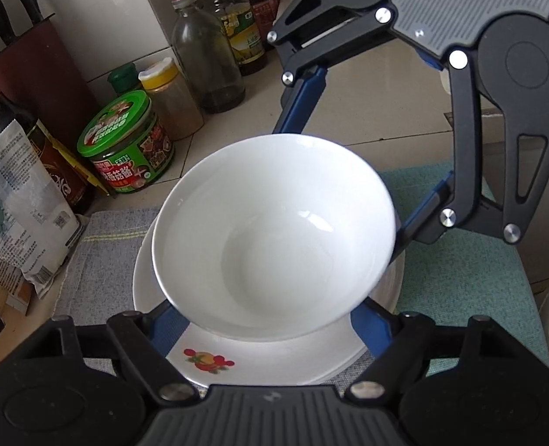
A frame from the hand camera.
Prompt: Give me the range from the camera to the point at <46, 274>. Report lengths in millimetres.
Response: about 292 millimetres

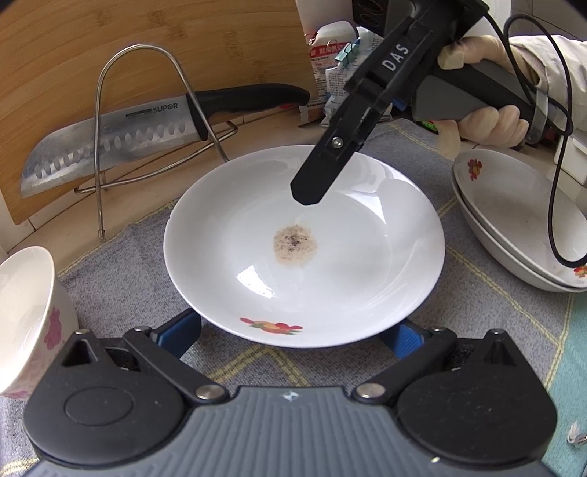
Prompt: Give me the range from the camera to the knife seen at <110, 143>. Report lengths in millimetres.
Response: about 181 millimetres

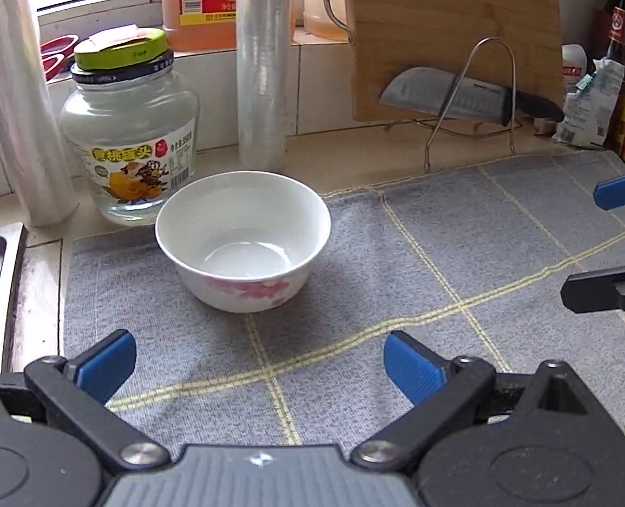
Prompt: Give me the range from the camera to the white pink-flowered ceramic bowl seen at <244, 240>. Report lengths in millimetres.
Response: about 291 millimetres

